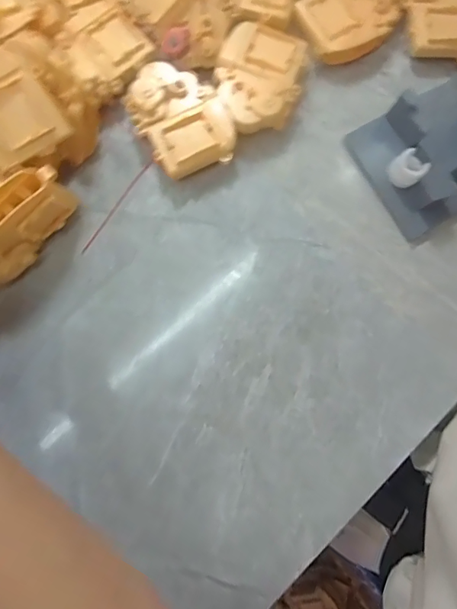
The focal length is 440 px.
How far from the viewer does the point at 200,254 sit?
1.237 ft

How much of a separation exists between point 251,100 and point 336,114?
8.5cm

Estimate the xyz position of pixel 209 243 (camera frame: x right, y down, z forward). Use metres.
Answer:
(-0.016, -0.055, 0.377)

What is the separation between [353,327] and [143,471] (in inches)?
7.69

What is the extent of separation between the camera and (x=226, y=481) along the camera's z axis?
0.372m

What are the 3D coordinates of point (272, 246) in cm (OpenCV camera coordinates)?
(3.8, -5.3, 37.7)

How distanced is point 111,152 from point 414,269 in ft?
0.926

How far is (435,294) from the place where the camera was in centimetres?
37.2

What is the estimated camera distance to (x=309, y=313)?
0.373 meters

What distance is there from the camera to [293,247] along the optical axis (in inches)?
14.83

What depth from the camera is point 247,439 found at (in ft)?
1.221

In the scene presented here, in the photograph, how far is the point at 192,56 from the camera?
0.358 meters

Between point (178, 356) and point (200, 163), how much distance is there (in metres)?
0.156

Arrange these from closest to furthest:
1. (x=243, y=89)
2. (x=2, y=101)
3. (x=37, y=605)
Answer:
(x=37, y=605) → (x=2, y=101) → (x=243, y=89)

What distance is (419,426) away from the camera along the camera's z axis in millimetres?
364

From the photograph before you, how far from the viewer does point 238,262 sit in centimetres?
37.6

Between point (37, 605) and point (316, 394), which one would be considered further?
point (316, 394)

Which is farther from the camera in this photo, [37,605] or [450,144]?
[450,144]

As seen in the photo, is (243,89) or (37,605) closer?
(37,605)

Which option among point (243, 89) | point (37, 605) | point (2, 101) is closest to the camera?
point (37, 605)

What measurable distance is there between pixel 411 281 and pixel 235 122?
200mm

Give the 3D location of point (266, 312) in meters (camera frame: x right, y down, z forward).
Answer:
(0.032, 0.003, 0.374)

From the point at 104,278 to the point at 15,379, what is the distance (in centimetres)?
10.1
